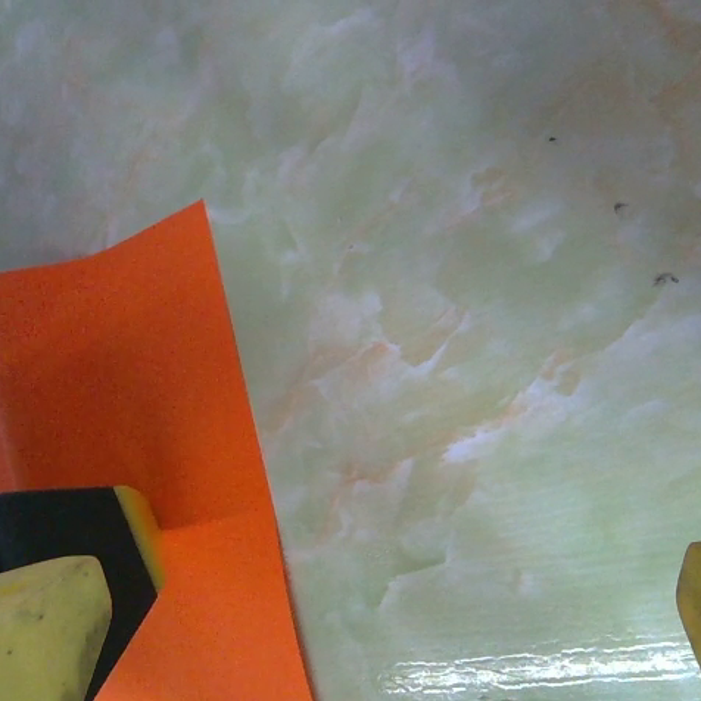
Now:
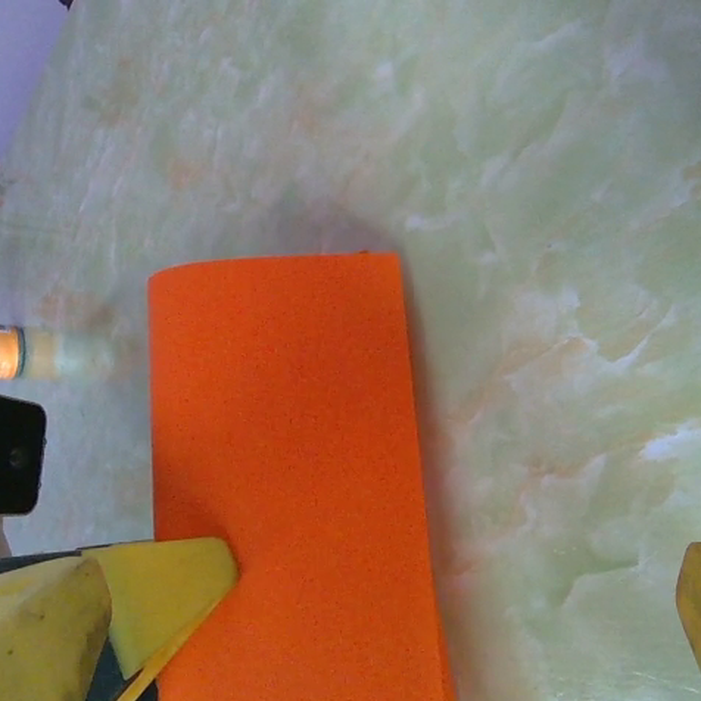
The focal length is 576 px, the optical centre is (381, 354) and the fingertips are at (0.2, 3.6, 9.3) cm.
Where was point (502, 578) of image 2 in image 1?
[322, 584]
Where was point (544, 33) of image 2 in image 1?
[336, 16]
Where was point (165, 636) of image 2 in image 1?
out of view
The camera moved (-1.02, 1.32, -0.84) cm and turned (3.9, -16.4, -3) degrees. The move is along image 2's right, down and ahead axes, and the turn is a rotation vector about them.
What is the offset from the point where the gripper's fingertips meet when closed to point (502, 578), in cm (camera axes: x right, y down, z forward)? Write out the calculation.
In image 1: (322, 584)
Lens distortion: small
Corrected for the turn = (322, 584) rotated by (-3.9, 16.4, 3) degrees = (475, 634)
Parallax in y = 634 - 578 = 56 px
Pixels from centre = 634 - 354 = 280 px
Depth = (focal length * move down - pixels from centre * move ahead) / parallax = (576 * 1.32 - 280 * (-0.84)) / 56 = (760.32 - (-235.2)) / 56 = 995.52 / 56 = 17.8 cm
Right of the camera = (x - centre x) * depth / focal length = (502 - 381) * 17.8 / 576 = 3.7 cm
Down from the camera = (y - centre y) * depth / focal length = (578 - 354) * 17.8 / 576 = 6.9 cm
From the fingertips = (right, down, depth) - fingertips = (3.7, 6.9, 17.8) - (0.2, 3.6, 9.3) = (3.5, 3.3, 8.5) cm
Between the fingers? no
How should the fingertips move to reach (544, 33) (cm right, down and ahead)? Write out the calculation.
In image 1: (336, 16)
Lens distortion: small
Corrected for the turn = (336, 16) rotated by (-3.9, 16.4, 3) degrees = (518, 62)
Parallax in y = 62 - 33 = 29 px
Pixels from centre = 62 - 354 = -292 px
Depth = (focal length * move down - pixels from centre * move ahead) / parallax = (576 * 1.32 - (-292) * (-0.84)) / 29 = (760.32 - 245.28) / 29 = 515.04 / 29 = 17.8 cm
Right of the camera ≈ 5.1 cm
Down from the camera ≈ -10.1 cm
From the fingertips = (right, down, depth) - fingertips = (5.1, -10.1, 17.8) - (0.2, 3.6, 9.3) = (4.9, -13.7, 8.5) cm
Between the fingers? no
